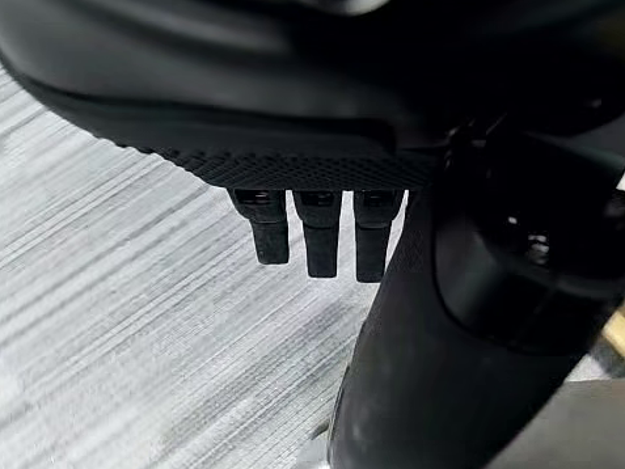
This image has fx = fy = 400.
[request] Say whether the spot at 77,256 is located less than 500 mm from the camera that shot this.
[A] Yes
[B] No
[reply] B
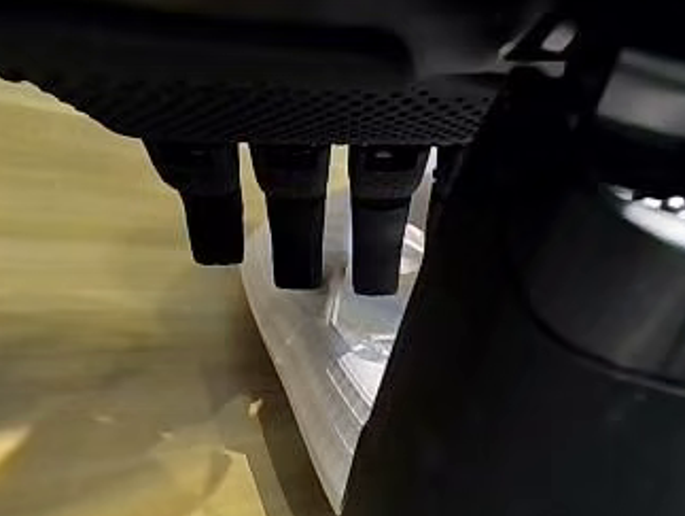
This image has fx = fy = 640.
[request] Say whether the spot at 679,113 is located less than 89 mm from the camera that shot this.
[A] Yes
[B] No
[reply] A
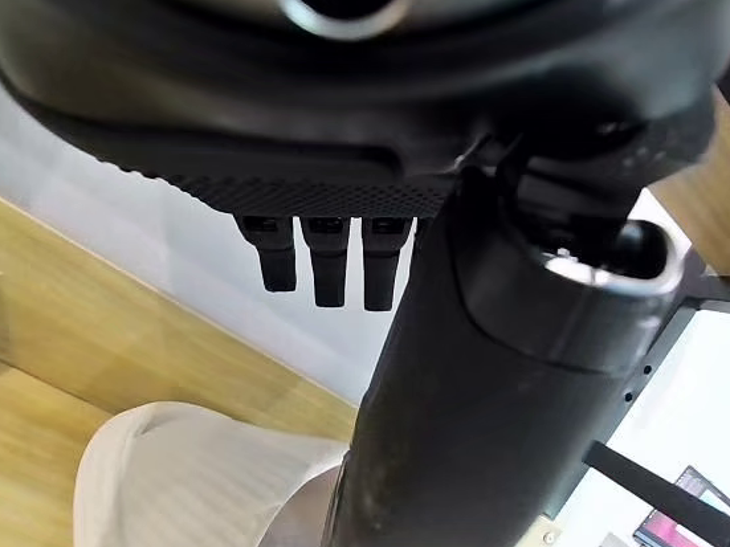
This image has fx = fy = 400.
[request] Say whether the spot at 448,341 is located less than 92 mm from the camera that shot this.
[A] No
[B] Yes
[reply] B
